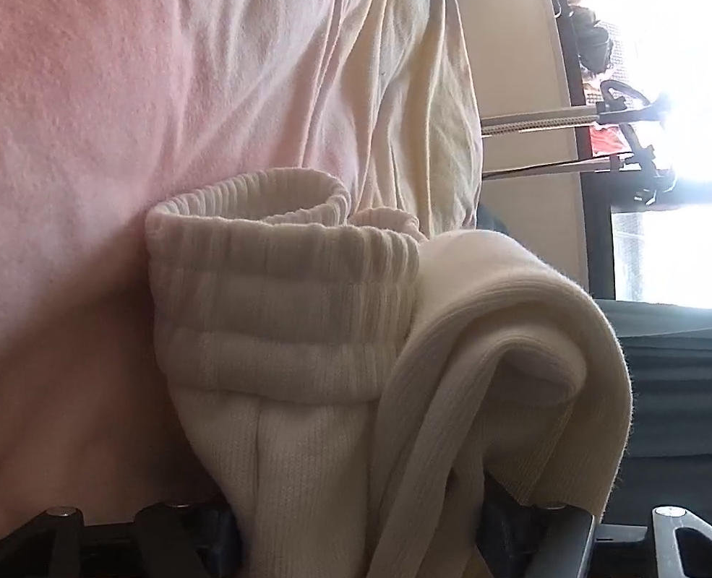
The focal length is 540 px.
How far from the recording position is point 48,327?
0.313 feet

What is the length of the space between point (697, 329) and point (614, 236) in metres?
0.417

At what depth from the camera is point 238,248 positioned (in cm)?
10.0

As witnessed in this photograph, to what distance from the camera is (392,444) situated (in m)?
0.100

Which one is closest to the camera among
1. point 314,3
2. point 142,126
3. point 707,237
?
point 142,126

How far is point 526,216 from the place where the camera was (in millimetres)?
1649

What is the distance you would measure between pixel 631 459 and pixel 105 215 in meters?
1.998

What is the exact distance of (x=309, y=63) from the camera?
0.216m

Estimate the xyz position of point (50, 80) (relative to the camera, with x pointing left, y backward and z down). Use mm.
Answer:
(57, -86, -41)

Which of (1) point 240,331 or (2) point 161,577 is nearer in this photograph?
(2) point 161,577

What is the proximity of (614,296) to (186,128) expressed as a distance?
5.916ft

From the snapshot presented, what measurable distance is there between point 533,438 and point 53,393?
10.2 cm

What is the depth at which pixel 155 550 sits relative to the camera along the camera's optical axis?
0.257 ft

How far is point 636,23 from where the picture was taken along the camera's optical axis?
5.050 feet

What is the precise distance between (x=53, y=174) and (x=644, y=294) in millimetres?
1954

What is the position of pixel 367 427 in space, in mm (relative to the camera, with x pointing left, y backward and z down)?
(-2, -102, 26)

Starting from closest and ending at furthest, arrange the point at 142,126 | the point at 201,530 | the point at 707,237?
1. the point at 201,530
2. the point at 142,126
3. the point at 707,237

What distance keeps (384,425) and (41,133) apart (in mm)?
86

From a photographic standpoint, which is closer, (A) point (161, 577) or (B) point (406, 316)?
(A) point (161, 577)

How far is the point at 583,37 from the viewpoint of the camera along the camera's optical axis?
5.291ft

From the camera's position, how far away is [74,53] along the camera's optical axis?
90mm

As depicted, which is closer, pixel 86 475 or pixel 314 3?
pixel 86 475

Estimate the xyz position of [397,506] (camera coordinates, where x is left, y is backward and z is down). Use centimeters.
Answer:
(-0.8, -9.7, 4.1)
